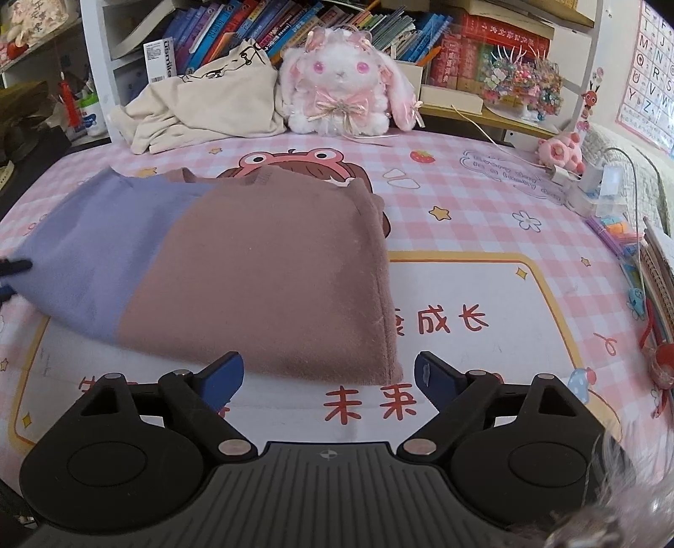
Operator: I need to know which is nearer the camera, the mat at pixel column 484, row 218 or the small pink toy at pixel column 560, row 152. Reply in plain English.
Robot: Of the mat at pixel column 484, row 218 and the small pink toy at pixel column 560, row 152, the camera is closer to the mat.
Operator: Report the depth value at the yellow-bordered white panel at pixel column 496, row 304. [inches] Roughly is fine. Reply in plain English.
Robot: From the viewpoint of this photo, the yellow-bordered white panel at pixel column 496, row 304 is 10 in away.
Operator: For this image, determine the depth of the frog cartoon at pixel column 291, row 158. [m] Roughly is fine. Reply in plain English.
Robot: The camera is separated from the frog cartoon at pixel column 291, row 158 by 0.40 m.
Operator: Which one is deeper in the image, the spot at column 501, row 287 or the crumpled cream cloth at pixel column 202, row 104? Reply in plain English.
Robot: Of the crumpled cream cloth at pixel column 202, row 104 and the spot at column 501, row 287, the camera is farther from the crumpled cream cloth at pixel column 202, row 104.
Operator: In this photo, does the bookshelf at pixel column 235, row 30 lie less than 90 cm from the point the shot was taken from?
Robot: yes
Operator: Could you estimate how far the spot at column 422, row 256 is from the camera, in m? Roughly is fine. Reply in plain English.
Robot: The range from the camera to the spot at column 422, row 256 is 0.28 m.
